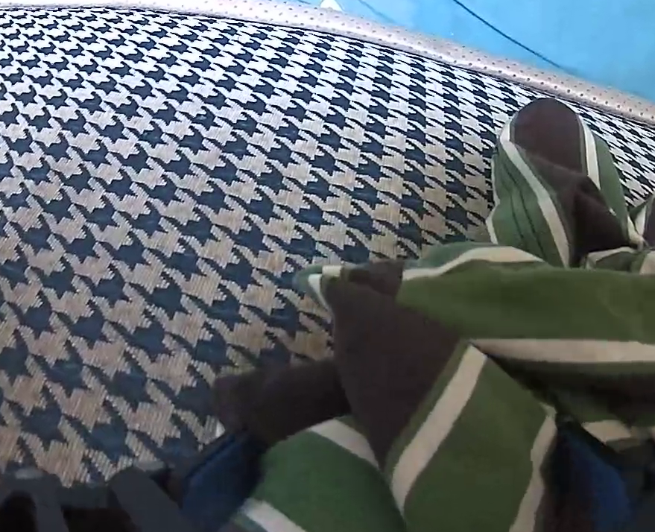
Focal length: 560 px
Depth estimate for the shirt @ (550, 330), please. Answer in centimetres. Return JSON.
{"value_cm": 13}
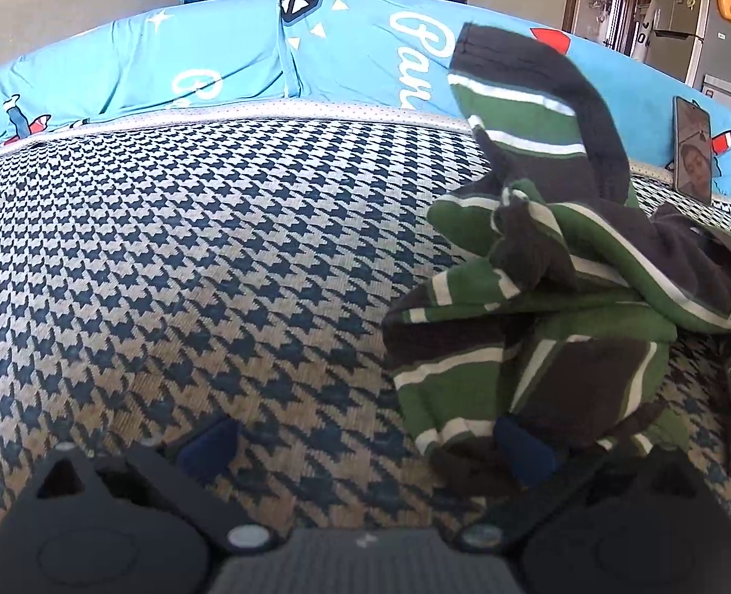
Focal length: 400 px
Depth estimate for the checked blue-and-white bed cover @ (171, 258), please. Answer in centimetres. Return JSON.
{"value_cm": 24}
